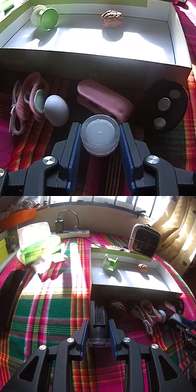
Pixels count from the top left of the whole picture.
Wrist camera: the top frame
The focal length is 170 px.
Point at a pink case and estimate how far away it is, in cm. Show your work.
Pixel: (105, 103)
Endpoints: (77, 87), (129, 116)
Apparent size = sqrt((129 - 77)^2 + (116 - 87)^2) = 60 px
Real size: about 4.7 cm
Distance = focal length * real size / apparent size = 170 * 4.7 / 60 = 13.3 cm
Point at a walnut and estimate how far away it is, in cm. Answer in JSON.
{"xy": [112, 18], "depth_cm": 21.3}
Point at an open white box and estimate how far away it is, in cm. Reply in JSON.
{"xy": [180, 32], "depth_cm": 16.7}
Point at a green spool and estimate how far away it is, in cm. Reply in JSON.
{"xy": [46, 17], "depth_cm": 22.4}
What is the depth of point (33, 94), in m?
0.135
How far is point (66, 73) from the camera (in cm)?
16.6
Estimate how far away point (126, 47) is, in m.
0.201
